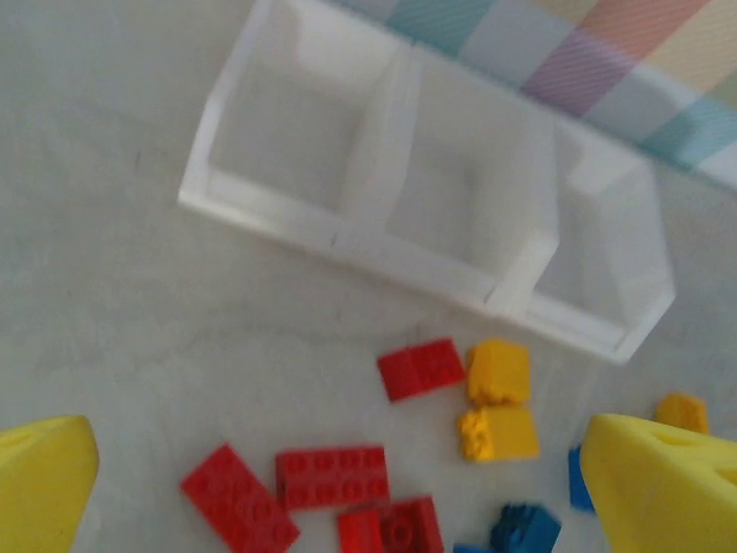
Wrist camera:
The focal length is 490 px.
Operator: In a coordinate system for this image where y increases upward, would the yellow cube located at <499, 368> get a lower y value than the blue brick located at <527, 528>?
a. no
b. yes
Robot: a.
Operator: To slide the yellow cube located at <499, 368> away from the centre of the photo, which side of it should I push, right or left?
a. right
b. left
Robot: b.
Operator: Does the red lego located at <247, 516> sit sideways between the blue brick located at <527, 528> and the image's right edge?
a. yes
b. no
Robot: b.
Operator: If motion from the red lego located at <247, 516>'s position to the blue brick located at <527, 528>'s position continued one more equal step, would it end up to the right or left of the blue brick located at <527, 528>?
a. right
b. left
Robot: a.
Operator: Which side of the photo, top or bottom, should a crop start from so that the red lego located at <247, 516> disappears before the yellow cube located at <499, 368>?
a. top
b. bottom
Robot: b.
